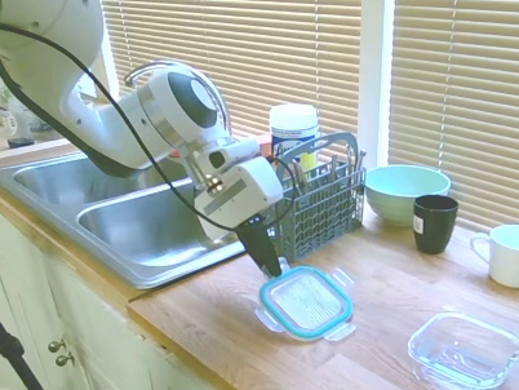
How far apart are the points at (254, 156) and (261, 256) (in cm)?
15.8
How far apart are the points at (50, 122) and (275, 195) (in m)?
0.293
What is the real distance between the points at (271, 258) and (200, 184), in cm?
15.9
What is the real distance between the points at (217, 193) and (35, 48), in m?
0.364
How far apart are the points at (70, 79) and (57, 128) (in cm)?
10.2
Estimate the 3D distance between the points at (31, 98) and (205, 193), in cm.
31.3
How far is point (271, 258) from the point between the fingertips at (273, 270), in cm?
2.1
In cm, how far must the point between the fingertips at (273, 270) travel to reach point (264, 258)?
2.8
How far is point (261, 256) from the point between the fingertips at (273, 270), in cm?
3.2
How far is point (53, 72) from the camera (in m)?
0.492
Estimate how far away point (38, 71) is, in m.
0.485
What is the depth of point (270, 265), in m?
0.805
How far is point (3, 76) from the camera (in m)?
0.515
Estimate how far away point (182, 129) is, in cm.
67.5
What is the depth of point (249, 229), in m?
0.792
